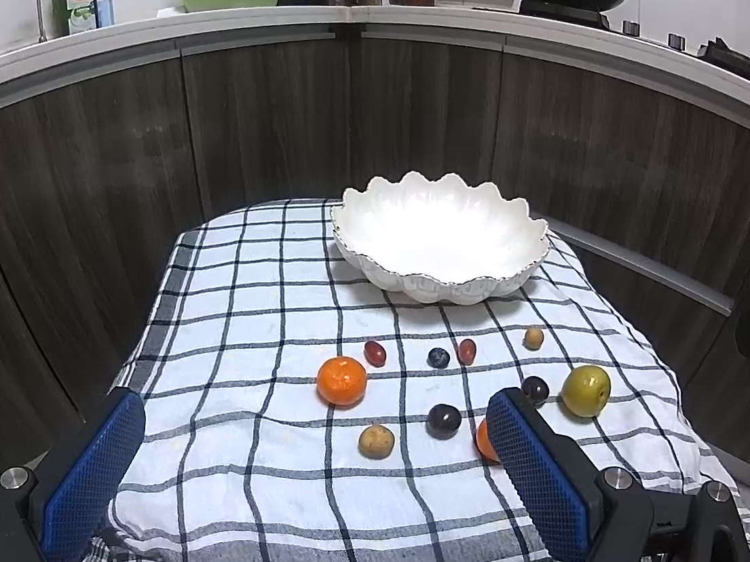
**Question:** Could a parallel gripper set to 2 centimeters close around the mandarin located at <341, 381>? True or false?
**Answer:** false

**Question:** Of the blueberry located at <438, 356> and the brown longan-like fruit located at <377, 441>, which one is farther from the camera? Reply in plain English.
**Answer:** The blueberry is the farther one.

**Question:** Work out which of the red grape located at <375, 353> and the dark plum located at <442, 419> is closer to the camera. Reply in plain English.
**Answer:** Closer: the dark plum

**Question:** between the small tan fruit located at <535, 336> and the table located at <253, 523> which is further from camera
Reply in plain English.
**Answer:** The small tan fruit, I'd say.

